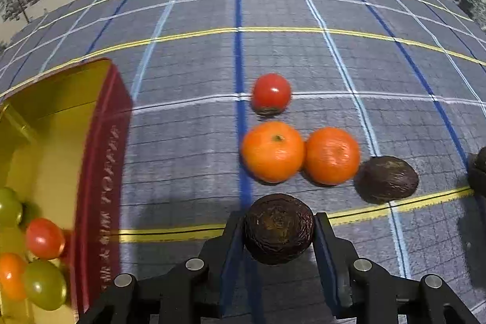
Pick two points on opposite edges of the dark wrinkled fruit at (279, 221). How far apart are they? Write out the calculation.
Physical size ≈ 3.6 cm
Edges: (279, 193), (279, 264)
Size in the image = 264 - 193 = 71 px
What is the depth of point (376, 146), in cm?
18.6
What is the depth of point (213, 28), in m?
0.250
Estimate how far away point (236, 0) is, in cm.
28.9
